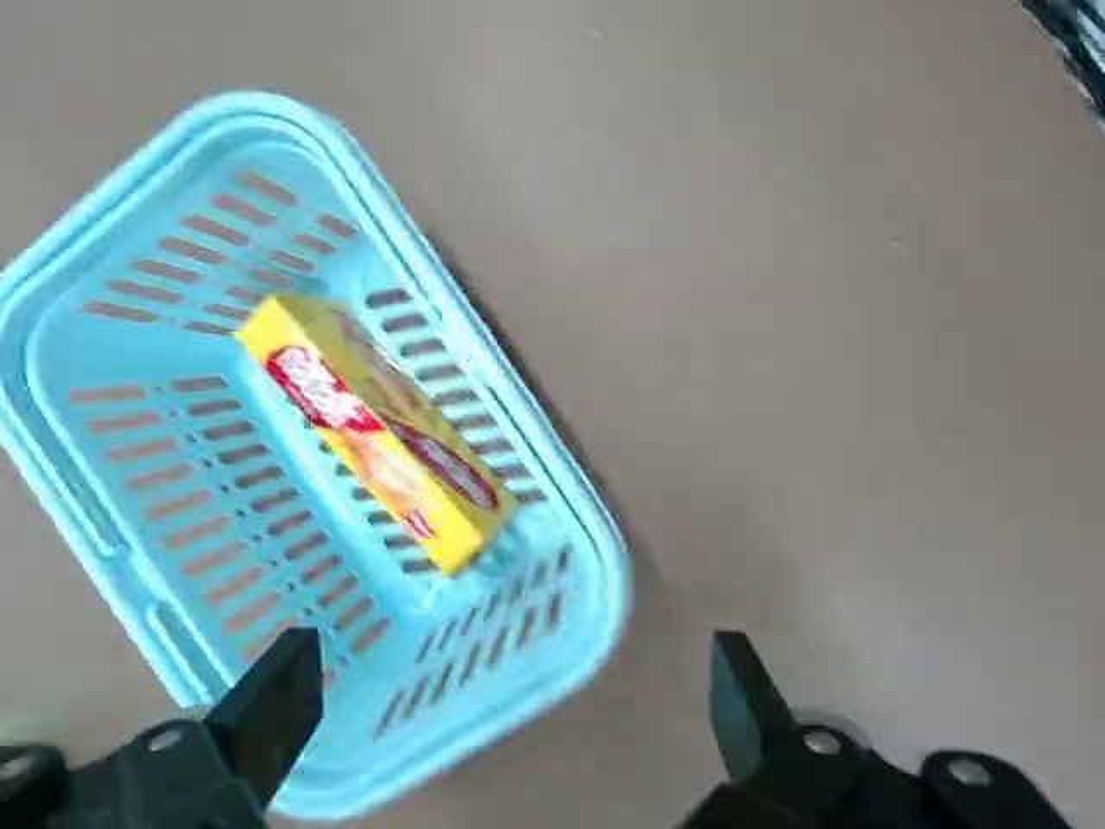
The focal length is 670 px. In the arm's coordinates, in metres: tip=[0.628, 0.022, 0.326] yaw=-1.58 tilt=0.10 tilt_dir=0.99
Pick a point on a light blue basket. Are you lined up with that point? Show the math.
Light blue basket: pixel (204, 510)
Where the gripper would land: (572, 510)
Gap right in the picture ~ -0.230 m
Gap up in the picture ~ -0.018 m
Picture right, in the arm's axes = (cos(yaw), sin(yaw)) = (cos(-1.58), sin(-1.58)) = (-0.009, -1.000)
Picture up, in the arm's axes = (-sin(yaw), cos(yaw)) = (1.000, -0.009)
Move = gap right * picture right + gap up * picture up = -0.230 * (-0.009, -1.000) + (-0.018) * (1.000, -0.009) = (-0.016, 0.230) m
New position = tip + move = (0.628, 0.022) + (-0.016, 0.230) = (0.612, 0.252) m
Distance to move = sqrt((-0.016)**2 + 0.230**2) = 0.231 m
Lined up (within 0.02 m)? 0.231 >= 0.02, so no
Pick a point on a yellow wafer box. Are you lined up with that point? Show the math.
Yellow wafer box: pixel (377, 422)
Where the gripper would land: (572, 510)
Gap right in the picture ~ -0.124 m
Gap up in the picture ~ 0.035 m
Picture right, in the arm's axes = (cos(yaw), sin(yaw)) = (cos(-1.58), sin(-1.58)) = (-0.009, -1.000)
Picture up, in the arm's axes = (-sin(yaw), cos(yaw)) = (1.000, -0.009)
Move = gap right * picture right + gap up * picture up = -0.124 * (-0.009, -1.000) + 0.035 * (1.000, -0.009) = (0.036, 0.124) m
New position = tip + move = (0.628, 0.022) + (0.036, 0.124) = (0.664, 0.146) m
Distance to move = sqrt(0.036**2 + 0.124**2) = 0.129 m
Lined up (within 0.02 m)? 0.129 >= 0.02, so no
